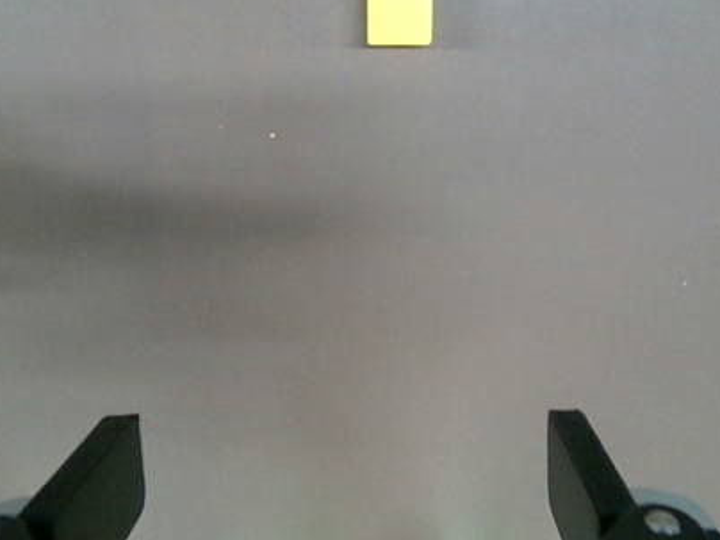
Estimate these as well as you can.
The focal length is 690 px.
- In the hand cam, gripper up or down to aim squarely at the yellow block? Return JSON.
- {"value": "up"}
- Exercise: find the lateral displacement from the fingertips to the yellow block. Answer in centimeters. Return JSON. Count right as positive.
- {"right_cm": 2.1}
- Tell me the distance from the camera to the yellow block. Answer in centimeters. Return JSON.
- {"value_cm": 53.1}
